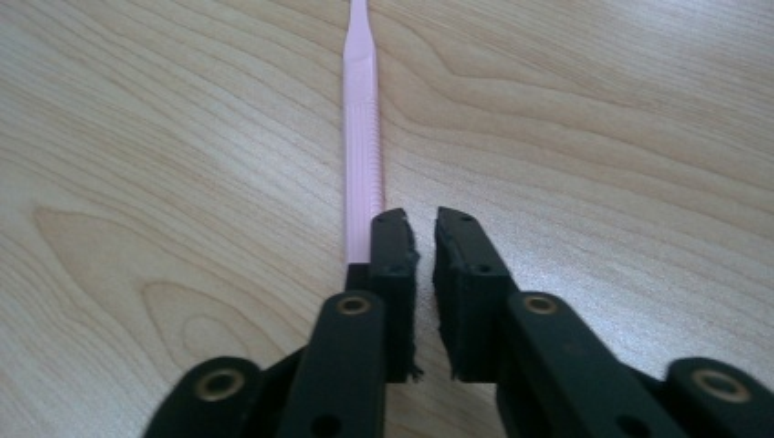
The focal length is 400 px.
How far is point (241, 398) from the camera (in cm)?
5.2
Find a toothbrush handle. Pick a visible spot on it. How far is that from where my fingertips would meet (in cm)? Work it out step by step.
Where the fingertips would meet: pixel (417, 241), depth ≈ 11.2 cm
Toothbrush handle: pixel (362, 119), depth ≈ 13.9 cm
Forward = object depth − fingertip depth = 13.9 − 11.2 = 2.7 cm
Right of the fingertips ≈ -1.7 cm
Down from the fingertips ≈ -4.1 cm
Distance = √(forward² + right² + down²) = √(2.7² + (-1.7)² + (-4.1)²) = 5.2 cm
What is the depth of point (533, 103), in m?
0.137
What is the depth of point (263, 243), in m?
0.129
